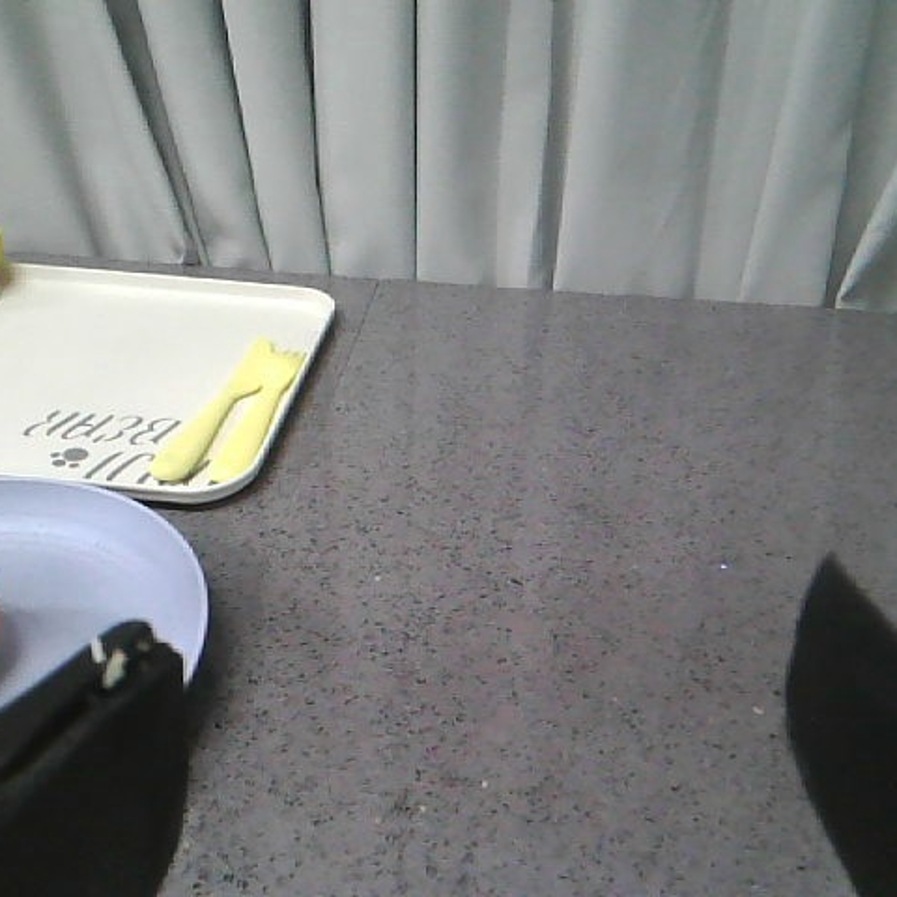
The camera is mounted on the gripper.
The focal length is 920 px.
| required lateral move for the plate at <79, 559> | left |
| fingertip plane to the plate at <79, 559> (inches) | 11.4 |
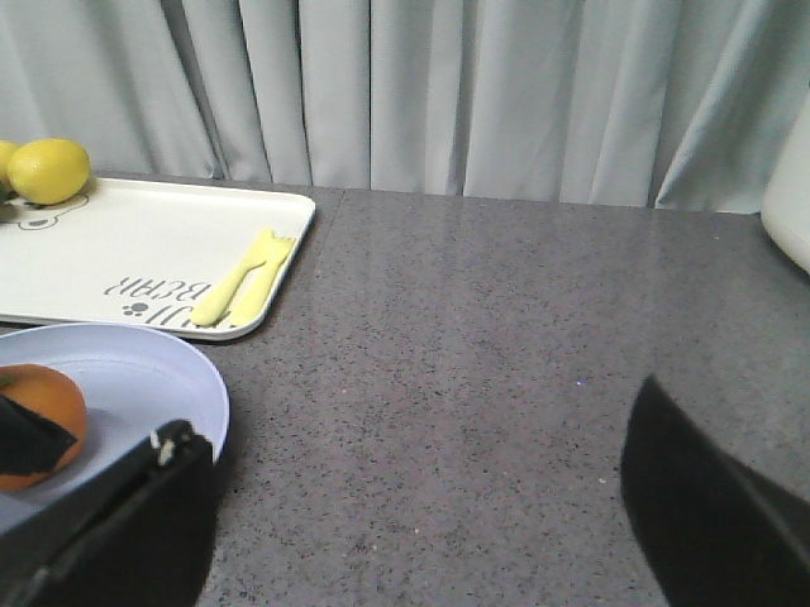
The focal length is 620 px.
| required lateral move for the plate at <142, 378> | left |
| fingertip plane to the plate at <142, 378> (inches) | 11.3 |
